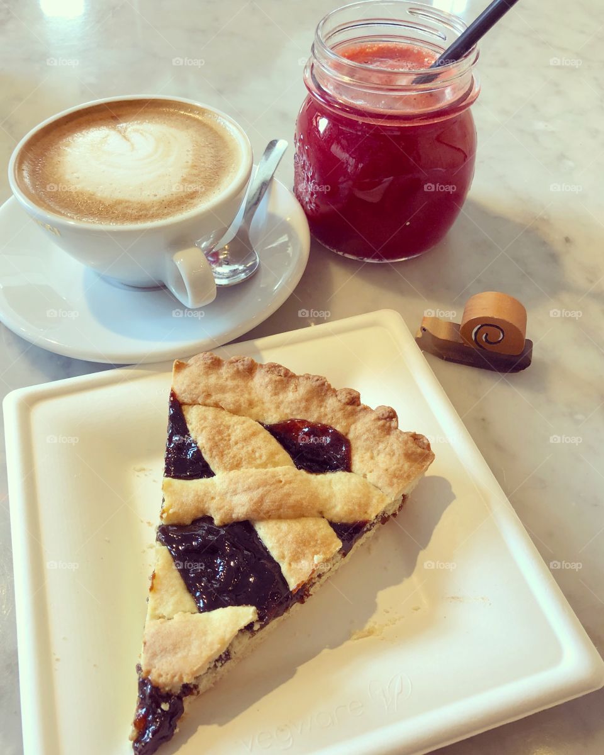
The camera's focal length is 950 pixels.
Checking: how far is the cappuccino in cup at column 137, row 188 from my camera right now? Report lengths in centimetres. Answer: 37.4 cm
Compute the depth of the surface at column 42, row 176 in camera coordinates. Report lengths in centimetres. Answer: 37.6 cm
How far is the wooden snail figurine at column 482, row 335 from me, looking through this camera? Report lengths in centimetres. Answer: 39.1 cm
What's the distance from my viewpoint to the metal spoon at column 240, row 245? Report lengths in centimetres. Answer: 41.3 cm
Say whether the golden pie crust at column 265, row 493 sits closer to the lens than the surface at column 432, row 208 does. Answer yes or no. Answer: yes
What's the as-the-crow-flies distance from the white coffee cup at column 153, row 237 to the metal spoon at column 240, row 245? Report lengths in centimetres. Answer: 6.2 cm
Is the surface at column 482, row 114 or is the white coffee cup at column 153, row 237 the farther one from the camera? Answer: the surface at column 482, row 114
